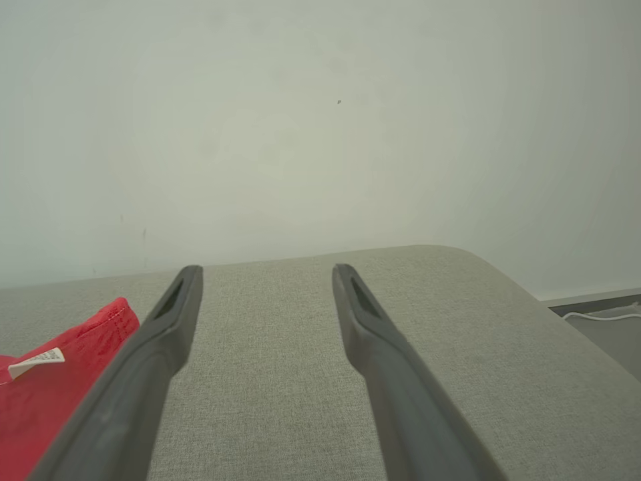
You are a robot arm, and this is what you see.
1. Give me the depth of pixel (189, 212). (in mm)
574
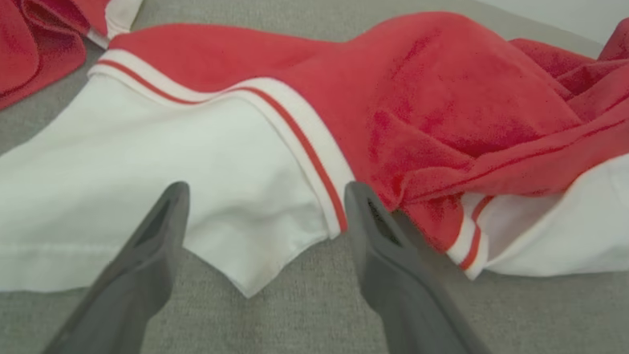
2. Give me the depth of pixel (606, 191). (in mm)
199
